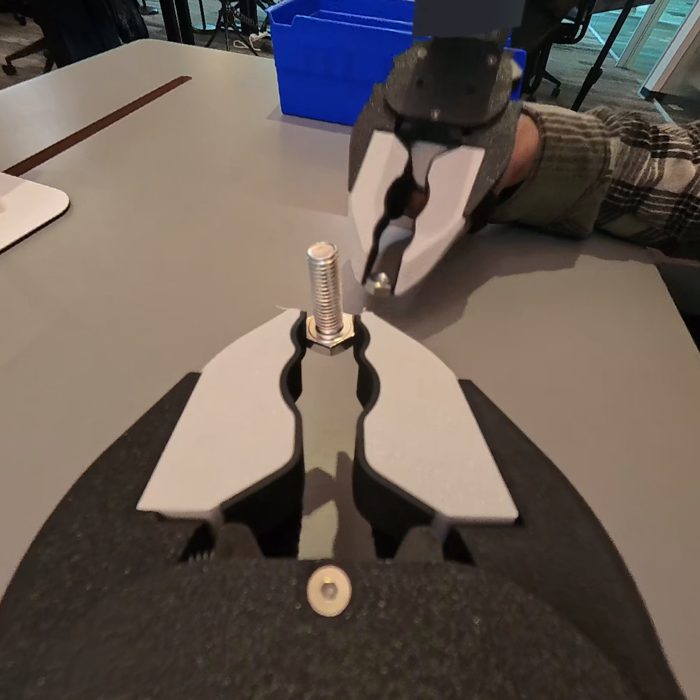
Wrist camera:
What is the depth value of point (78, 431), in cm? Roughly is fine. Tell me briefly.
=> The range from the camera to point (78, 431) is 18 centimetres.
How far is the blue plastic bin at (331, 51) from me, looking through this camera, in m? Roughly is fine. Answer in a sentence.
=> The range from the camera to the blue plastic bin at (331, 51) is 0.40 metres.
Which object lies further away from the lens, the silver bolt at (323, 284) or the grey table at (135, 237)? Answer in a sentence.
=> Between the silver bolt at (323, 284) and the grey table at (135, 237), the one lying at greater depth is the grey table.
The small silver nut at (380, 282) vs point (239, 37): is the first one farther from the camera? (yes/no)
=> No.
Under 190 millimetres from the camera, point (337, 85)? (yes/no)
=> No.
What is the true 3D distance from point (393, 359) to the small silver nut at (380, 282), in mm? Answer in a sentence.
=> Point (393, 359) and the small silver nut at (380, 282) sit about 120 millimetres from each other.
